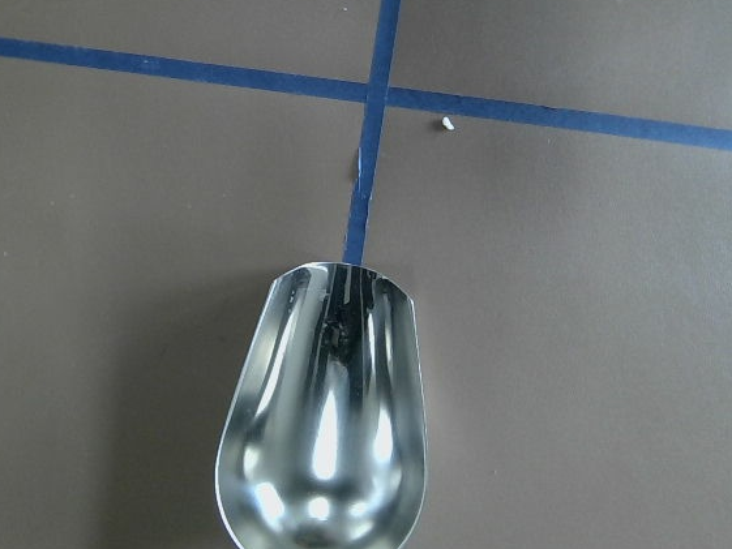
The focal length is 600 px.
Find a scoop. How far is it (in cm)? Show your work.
Position in the image: (321, 467)
Edges: (227, 418), (423, 418)
Apparent size = 423 - 227 = 196 px
Actual size ≈ 9.5 cm
Depth = focal length · actual size / apparent size = 600 · 9.5 / 196 = 29.1 cm
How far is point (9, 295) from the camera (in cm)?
32.4
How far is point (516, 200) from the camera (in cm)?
30.8
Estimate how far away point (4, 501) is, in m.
0.325
